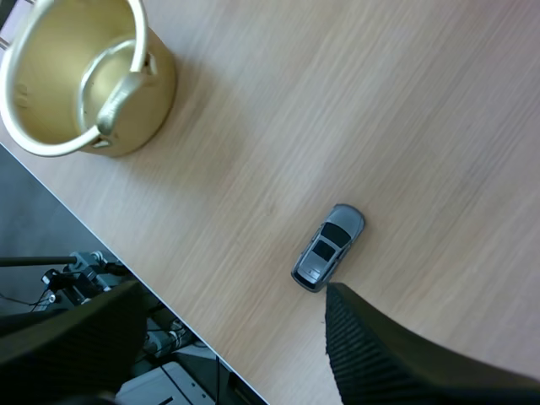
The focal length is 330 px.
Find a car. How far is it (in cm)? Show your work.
Pixel: (343, 224)
Edges: (302, 286), (354, 208)
Size in the image = √((354 - 302)² + (286 - 208)²) = 94 px
Actual size ≈ 6.6 cm
Distance = focal length · actual size / size in the image = 330 · 6.6 / 94 = 23.2 cm
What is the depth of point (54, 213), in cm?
138.1
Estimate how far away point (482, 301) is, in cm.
20.9
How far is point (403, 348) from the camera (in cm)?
6.9
